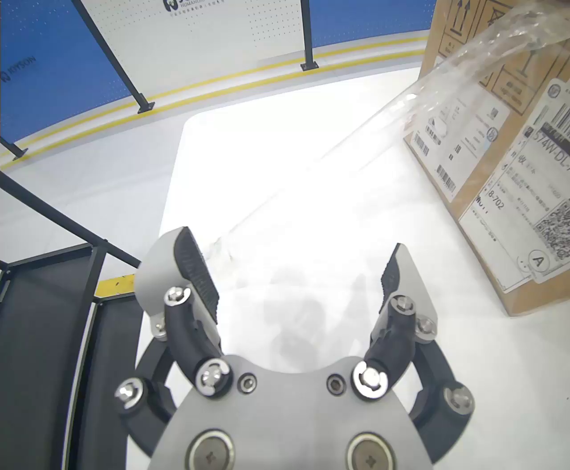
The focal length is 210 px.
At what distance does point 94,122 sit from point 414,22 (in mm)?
2768

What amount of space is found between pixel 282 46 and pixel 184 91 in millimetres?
928

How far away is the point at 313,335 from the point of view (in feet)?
0.583

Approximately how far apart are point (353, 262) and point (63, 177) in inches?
87.46

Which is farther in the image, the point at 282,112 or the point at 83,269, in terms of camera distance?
the point at 83,269

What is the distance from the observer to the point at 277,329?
0.606 ft

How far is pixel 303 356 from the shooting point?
6.74 inches

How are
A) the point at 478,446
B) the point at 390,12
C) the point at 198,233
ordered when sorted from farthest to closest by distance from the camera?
the point at 390,12
the point at 198,233
the point at 478,446

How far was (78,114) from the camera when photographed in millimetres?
1640

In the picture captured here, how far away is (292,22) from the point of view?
1519 mm

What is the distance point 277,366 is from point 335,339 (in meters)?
0.052

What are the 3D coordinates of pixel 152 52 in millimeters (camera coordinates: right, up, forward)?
(-1085, 1433, 1554)

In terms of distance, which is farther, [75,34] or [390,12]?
[390,12]

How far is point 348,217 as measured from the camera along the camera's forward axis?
0.755 feet

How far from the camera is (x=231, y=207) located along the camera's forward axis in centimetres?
26.4

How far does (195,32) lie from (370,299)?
2.199 m

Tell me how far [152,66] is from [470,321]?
7.963 ft

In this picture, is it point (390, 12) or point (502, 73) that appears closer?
point (502, 73)

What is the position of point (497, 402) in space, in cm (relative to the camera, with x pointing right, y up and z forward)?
(14.4, -11.7, 13.1)

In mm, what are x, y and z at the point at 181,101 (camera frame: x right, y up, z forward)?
(-922, 1127, 1736)

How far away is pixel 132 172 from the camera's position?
1384 mm

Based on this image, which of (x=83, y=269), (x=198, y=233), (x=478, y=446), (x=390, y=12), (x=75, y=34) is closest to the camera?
(x=478, y=446)

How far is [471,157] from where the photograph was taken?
0.556 ft
